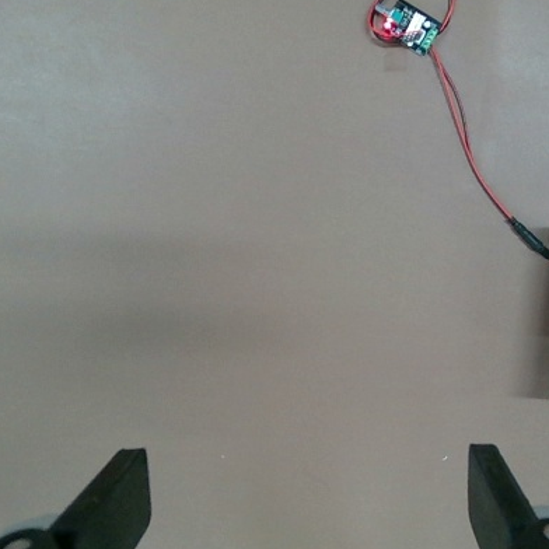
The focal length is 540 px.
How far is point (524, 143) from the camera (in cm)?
55.1
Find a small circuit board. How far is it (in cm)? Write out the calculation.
Location: (408, 24)
Endpoints: (379, 7), (434, 41)
Apparent size = √((434 − 379)² + (41 − 7)²) = 65 px
Actual size ≈ 6.2 cm
Distance from the camera = focal length × actual size ÷ apparent size = 540 × 6.2 ÷ 65 = 51.5 cm
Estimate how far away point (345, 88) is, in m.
0.543
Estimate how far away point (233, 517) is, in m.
0.627
